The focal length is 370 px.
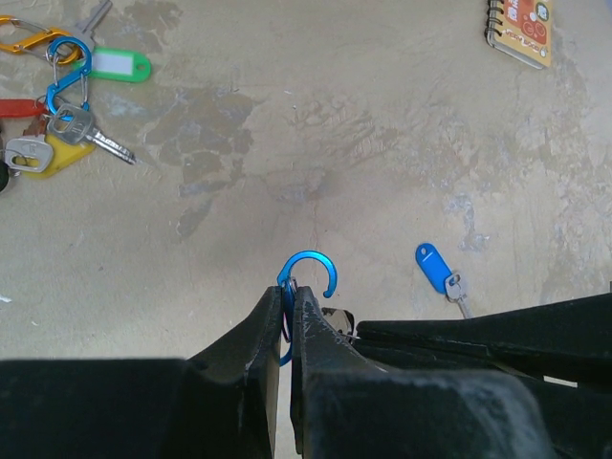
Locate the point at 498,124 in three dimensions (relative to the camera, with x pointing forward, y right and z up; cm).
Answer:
(36.8, 18.8, 10.8)

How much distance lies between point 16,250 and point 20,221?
0.02 meters

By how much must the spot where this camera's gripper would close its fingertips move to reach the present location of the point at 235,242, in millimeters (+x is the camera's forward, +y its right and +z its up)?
(118, -45, 18)

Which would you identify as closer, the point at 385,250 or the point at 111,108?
the point at 111,108

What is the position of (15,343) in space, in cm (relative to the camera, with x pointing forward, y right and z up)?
(21.5, -17.2, -6.5)

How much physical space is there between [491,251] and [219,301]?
0.25 metres

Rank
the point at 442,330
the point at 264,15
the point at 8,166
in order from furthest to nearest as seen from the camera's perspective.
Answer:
the point at 264,15
the point at 8,166
the point at 442,330

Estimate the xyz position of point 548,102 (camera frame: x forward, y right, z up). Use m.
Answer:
(0.398, 0.257, 0.141)

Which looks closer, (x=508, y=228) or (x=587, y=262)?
(x=508, y=228)

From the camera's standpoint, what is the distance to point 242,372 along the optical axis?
0.07 meters

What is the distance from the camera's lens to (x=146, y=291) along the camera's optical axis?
24.2 cm

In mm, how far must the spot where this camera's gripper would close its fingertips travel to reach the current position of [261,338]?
58

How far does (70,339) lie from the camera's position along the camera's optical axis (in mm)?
224

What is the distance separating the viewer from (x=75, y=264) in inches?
9.05

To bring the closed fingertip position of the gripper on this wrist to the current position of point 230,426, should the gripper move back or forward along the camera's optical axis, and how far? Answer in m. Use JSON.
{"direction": "back", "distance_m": 0.097}

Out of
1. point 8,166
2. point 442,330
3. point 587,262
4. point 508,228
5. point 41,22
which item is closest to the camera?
point 442,330

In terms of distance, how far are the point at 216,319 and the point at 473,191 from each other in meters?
0.26

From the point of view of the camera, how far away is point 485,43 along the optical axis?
1.233 feet

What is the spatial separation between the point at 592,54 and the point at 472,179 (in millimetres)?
255

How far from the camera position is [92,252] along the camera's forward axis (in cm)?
23.4

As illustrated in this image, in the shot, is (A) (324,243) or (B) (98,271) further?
(A) (324,243)

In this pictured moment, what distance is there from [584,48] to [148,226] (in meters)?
0.51

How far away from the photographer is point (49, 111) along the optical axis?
0.23 metres

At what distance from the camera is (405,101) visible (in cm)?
33.3

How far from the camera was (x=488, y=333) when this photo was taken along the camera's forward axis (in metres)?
0.10

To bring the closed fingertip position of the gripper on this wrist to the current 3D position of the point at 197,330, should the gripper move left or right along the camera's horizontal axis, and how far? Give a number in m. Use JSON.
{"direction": "left", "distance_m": 0.068}

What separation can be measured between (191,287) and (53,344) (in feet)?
0.28
